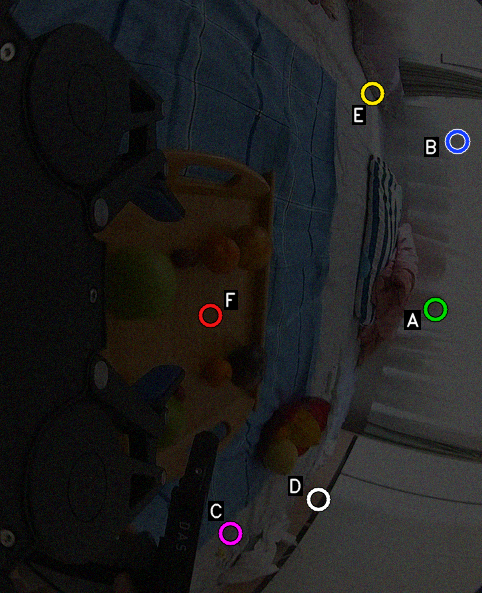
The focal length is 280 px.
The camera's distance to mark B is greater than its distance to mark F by seventy-one centimetres.
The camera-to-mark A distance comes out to one hundred thirty-eight centimetres.
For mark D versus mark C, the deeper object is mark D.
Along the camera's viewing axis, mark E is ninety-seven centimetres out.
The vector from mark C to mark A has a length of one hundred fifty-three centimetres.
